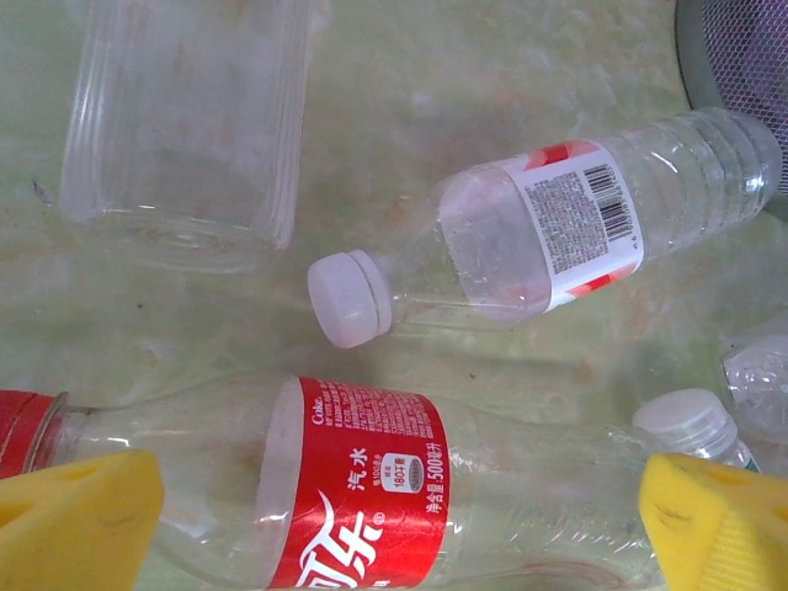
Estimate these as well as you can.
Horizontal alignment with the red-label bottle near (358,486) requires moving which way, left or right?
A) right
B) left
B
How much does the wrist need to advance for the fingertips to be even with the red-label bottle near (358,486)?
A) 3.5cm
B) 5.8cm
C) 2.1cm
C
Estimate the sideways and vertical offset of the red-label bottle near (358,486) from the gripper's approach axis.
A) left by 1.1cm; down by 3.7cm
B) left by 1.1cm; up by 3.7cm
A
